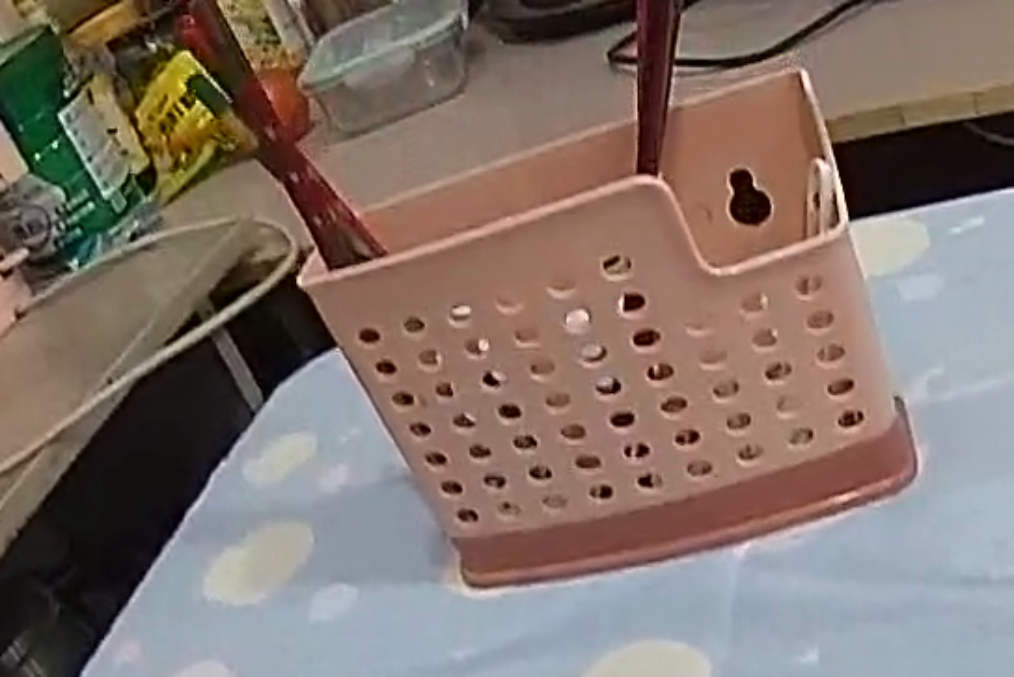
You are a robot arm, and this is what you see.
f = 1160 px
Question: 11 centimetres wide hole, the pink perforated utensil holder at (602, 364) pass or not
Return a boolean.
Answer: false

